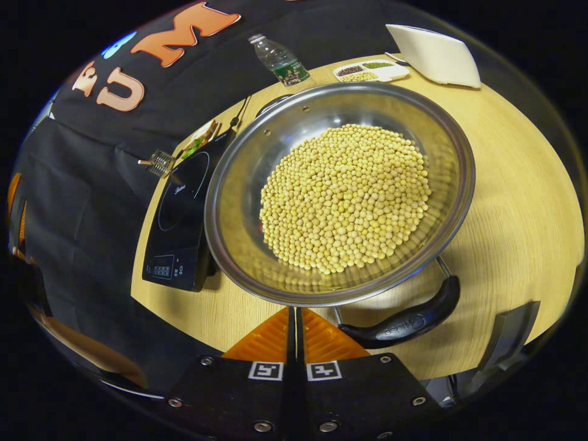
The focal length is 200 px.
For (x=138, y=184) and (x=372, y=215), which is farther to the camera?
(x=138, y=184)

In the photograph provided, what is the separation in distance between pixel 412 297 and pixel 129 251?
1.293m

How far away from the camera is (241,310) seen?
234 mm

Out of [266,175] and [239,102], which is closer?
[266,175]

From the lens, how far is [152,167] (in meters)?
0.582

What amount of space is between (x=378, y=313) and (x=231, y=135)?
0.405m

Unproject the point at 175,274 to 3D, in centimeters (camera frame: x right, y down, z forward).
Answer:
(-19.6, 9.9, 27.1)

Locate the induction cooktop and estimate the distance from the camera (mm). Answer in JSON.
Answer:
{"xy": [179, 214], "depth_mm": 329}

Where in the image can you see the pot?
(243,184)

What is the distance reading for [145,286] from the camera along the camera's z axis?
44.2cm

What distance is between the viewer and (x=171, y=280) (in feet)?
0.897

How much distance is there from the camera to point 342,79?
0.305 meters

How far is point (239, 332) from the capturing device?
0.721 feet

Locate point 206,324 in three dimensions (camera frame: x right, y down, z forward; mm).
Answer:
(-145, 193, 257)

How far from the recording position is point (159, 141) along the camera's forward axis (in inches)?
26.63

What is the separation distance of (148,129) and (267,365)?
971 millimetres

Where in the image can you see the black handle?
(408,320)

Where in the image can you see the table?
(519, 232)

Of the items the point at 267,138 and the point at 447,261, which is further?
the point at 267,138

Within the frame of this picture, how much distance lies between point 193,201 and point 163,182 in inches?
20.24

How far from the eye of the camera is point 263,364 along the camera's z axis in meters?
0.060
